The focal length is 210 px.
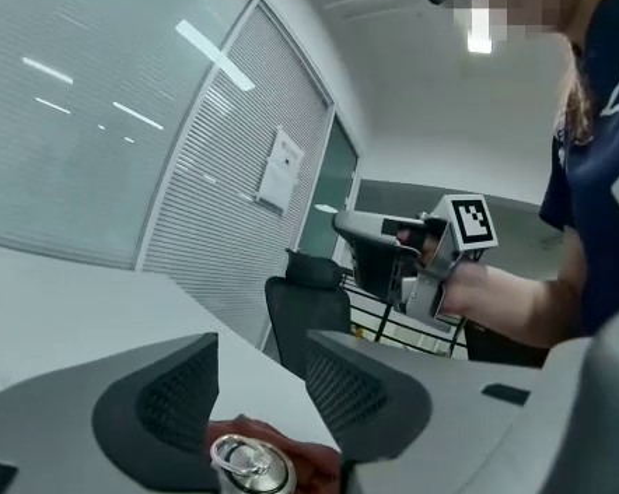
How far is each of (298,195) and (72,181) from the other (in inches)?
52.13

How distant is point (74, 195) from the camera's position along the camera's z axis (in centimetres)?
41.2

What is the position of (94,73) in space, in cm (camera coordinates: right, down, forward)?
(-66.4, -57.0, 33.2)

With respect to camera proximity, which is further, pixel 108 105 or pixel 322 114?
pixel 322 114

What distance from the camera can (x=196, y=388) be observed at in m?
0.07

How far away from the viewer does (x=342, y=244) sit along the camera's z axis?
2579 millimetres

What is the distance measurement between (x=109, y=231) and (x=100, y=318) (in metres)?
0.43

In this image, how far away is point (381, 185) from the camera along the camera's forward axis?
2.62 m

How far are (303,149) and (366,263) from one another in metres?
1.38

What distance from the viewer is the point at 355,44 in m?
1.83

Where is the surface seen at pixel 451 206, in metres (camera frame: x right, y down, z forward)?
(0.164, -0.043, 0.228)

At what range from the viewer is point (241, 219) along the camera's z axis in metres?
1.10

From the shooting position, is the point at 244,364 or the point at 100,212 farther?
the point at 100,212

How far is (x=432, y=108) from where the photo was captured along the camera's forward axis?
240.1 cm

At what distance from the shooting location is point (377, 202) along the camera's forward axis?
126.65 inches

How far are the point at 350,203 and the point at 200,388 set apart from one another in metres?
2.56

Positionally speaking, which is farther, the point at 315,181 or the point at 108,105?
the point at 315,181

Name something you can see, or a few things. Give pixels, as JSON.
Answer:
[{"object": "container", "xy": [249, 484]}]
